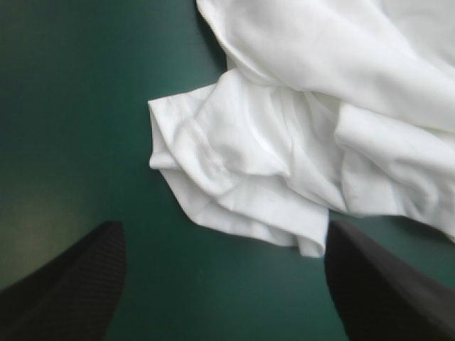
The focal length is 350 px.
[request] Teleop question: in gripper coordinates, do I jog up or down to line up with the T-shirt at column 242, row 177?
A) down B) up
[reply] A
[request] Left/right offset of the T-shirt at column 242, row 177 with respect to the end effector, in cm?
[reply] right: 1.1cm
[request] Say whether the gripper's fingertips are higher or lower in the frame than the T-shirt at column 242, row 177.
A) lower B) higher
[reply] A
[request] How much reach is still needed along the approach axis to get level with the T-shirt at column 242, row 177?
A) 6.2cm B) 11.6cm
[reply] B
